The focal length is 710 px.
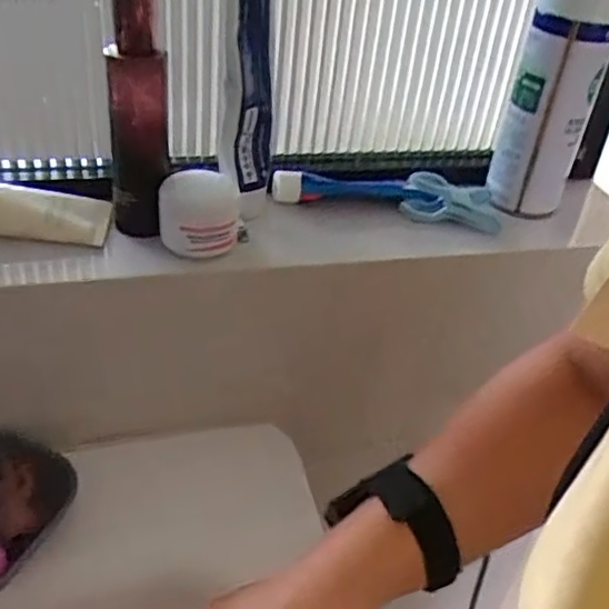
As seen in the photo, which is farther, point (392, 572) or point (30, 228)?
point (30, 228)

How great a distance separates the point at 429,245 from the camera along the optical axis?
0.560 m

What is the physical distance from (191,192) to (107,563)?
0.937 feet

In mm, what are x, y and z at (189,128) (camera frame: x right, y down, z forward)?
(-91, -140, 560)

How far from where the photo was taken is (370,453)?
0.646 meters

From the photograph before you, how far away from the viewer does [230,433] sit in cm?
59.4

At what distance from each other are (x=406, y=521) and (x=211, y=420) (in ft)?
0.801

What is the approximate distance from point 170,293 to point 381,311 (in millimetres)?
173

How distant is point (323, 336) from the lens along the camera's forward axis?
57.3cm

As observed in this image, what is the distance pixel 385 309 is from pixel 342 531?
0.695 ft

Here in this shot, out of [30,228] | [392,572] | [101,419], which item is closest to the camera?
[392,572]

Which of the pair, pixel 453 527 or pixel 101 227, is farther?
pixel 101 227

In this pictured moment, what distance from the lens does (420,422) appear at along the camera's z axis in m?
0.639

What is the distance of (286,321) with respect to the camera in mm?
552

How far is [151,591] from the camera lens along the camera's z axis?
0.534 m

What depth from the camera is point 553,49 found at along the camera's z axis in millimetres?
521

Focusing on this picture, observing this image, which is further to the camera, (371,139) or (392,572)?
(371,139)

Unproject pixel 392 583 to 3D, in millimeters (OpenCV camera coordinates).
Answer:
(48, 151, 386)

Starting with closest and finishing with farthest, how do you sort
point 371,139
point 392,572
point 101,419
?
point 392,572
point 101,419
point 371,139

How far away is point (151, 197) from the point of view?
1.763ft

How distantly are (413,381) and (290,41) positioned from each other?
0.299 m

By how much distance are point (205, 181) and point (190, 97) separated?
74mm

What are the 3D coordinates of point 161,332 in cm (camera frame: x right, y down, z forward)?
(-10.5, 2.1, 52.3)
